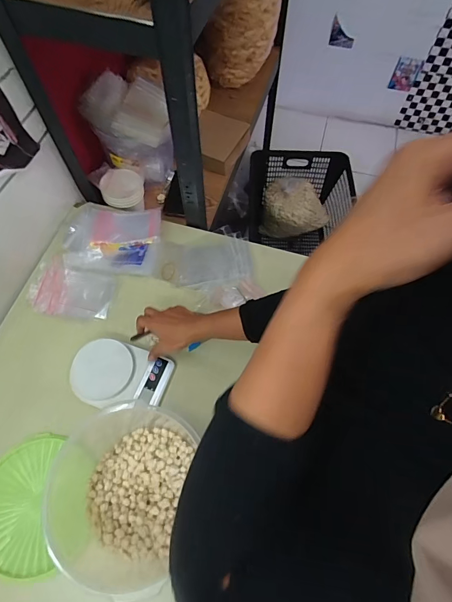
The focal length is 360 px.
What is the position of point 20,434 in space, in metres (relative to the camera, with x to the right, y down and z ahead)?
(-0.419, 0.272, 0.724)

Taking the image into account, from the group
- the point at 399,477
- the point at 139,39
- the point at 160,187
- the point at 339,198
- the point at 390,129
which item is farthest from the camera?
the point at 390,129

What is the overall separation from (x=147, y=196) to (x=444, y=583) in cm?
98.2

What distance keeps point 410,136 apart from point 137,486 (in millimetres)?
2334

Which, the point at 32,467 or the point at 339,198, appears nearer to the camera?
the point at 32,467

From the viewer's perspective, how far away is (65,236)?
78.8 centimetres

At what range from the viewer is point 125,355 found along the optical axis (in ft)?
2.27

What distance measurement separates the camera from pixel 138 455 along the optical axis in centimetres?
57.0

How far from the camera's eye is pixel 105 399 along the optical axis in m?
0.66

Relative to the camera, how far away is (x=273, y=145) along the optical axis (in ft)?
7.33

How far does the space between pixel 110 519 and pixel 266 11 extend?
51.99 inches

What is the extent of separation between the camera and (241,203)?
1560mm

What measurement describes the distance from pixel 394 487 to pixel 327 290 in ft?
0.46

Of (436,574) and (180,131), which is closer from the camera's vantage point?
(436,574)

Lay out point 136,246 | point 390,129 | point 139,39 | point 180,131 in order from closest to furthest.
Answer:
point 139,39
point 180,131
point 136,246
point 390,129

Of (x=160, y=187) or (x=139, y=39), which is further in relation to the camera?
(x=160, y=187)

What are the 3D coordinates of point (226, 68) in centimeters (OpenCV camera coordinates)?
(0.3, -76.1, 116.4)

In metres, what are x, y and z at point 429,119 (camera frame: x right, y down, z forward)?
(1.134, -1.013, 1.978)

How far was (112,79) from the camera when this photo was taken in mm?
823

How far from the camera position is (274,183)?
5.474 ft

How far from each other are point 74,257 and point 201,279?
0.914 feet

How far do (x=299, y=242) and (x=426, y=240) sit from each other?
5.207 ft

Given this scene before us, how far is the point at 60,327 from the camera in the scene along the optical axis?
0.74 meters
